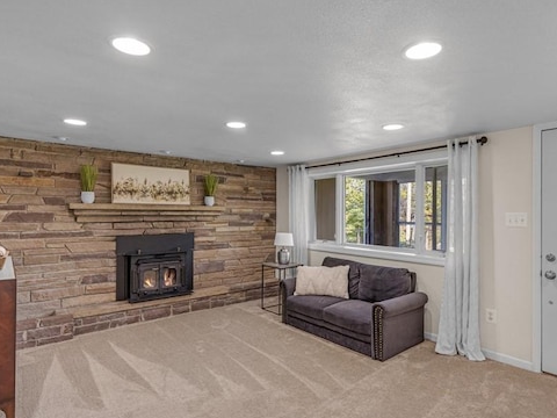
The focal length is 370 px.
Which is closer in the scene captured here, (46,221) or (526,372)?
(526,372)

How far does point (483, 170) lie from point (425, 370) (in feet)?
6.49

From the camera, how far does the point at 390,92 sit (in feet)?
7.59

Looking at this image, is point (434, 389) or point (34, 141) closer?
point (434, 389)

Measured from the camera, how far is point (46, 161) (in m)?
4.24

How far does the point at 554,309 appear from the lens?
3121 mm

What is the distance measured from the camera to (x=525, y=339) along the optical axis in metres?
3.28

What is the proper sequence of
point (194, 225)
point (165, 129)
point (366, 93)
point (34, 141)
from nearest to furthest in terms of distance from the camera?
point (366, 93)
point (165, 129)
point (34, 141)
point (194, 225)

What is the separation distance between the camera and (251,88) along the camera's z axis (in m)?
2.28

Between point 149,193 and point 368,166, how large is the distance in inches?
113

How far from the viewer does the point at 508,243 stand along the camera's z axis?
3.39 meters

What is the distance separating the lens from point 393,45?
5.45ft

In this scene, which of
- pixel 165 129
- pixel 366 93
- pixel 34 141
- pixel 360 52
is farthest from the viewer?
pixel 34 141

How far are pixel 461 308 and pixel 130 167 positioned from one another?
4.16 m

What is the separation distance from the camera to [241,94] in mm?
2402

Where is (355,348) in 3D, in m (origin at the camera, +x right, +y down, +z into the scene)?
(0.78, 1.41, 3.68)

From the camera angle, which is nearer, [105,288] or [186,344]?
[186,344]

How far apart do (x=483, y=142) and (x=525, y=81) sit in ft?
4.92

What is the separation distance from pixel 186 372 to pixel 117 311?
1.71m

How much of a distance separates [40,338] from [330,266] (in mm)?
3378

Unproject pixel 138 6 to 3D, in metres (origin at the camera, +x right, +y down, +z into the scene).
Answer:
(-0.51, -0.73, 1.38)

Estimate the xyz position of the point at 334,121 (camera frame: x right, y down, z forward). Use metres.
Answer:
(0.47, -0.72, 3.06)

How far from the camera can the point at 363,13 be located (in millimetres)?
1390
